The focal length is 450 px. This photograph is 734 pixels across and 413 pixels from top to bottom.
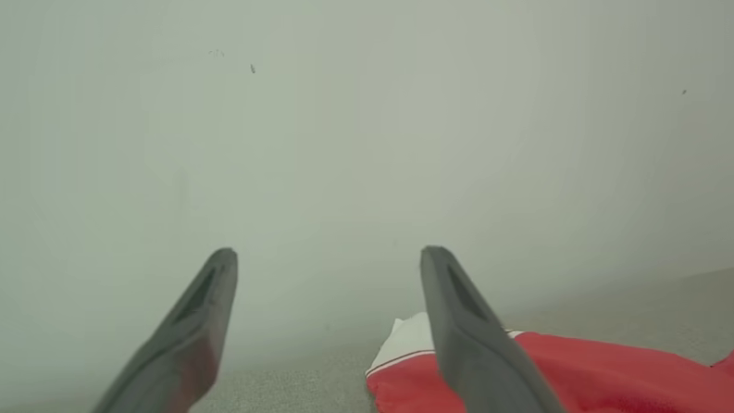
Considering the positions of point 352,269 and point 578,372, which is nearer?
point 578,372

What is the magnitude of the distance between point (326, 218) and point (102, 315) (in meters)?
0.275

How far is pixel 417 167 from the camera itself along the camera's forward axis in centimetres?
54.9

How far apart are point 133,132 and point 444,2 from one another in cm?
35.5

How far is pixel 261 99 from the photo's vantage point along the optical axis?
1.545 feet

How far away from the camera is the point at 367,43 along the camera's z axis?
19.51 inches

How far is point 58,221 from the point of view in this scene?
0.431m

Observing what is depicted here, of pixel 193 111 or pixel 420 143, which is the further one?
pixel 420 143

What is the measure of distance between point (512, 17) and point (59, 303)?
0.595m

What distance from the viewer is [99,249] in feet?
1.473

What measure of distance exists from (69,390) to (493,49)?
628mm

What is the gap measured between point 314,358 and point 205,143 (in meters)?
0.246

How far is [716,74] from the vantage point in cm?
66.7

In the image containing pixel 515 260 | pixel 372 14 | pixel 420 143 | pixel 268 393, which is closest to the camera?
pixel 268 393

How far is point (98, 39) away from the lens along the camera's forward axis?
1.345ft

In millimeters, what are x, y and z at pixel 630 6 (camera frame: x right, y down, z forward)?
(321, -243, 595)

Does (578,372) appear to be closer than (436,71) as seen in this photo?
Yes

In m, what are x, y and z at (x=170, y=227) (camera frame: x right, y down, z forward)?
(-0.212, 0.022, 0.469)

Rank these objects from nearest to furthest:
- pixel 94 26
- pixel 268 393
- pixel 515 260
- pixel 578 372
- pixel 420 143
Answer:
pixel 578 372 < pixel 268 393 < pixel 94 26 < pixel 420 143 < pixel 515 260

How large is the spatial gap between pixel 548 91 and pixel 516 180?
0.367 feet

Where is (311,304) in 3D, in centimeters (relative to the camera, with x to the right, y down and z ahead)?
(-6.8, 12.1, 54.7)

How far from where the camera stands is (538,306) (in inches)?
26.13

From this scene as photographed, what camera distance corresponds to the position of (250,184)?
0.488 meters
